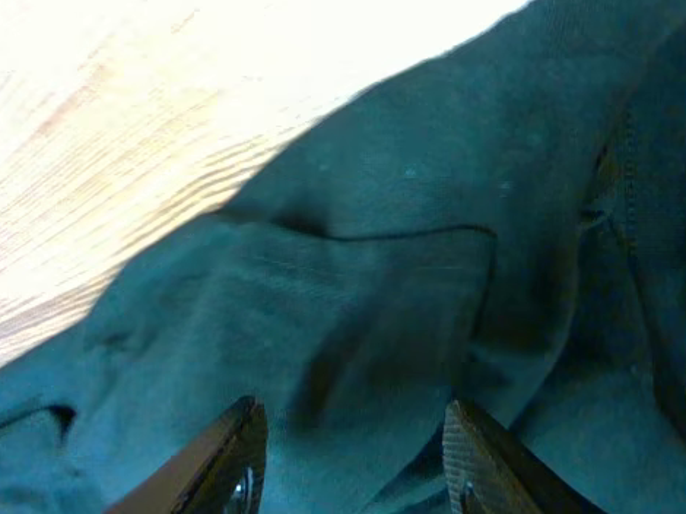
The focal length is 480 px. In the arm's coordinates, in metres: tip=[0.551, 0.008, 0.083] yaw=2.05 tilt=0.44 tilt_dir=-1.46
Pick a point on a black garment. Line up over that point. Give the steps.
Black garment: at (450, 257)
Where the gripper would land: (452, 286)
Offset right in the picture ≈ 0.001 m
Offset up in the picture ≈ 0.014 m
Picture right, in the arm's axes = (cos(yaw), sin(yaw)) = (cos(2.05), sin(2.05)) = (-0.461, 0.887)
Picture up, in the arm's axes = (-sin(yaw), cos(yaw)) = (-0.887, -0.461)
Move = offset right × picture right + offset up × picture up = 0.001 × (-0.461, 0.887) + 0.014 × (-0.887, -0.461) = (-0.013, -0.006) m
Target = tip + move = (0.551, 0.008) + (-0.013, -0.006) = (0.538, 0.002) m
Length of the move = √((-0.013)² + (-0.006)²) = 0.014 m
Lined up before moving (within 0.02 m)? 0.014 < 0.02, so yes
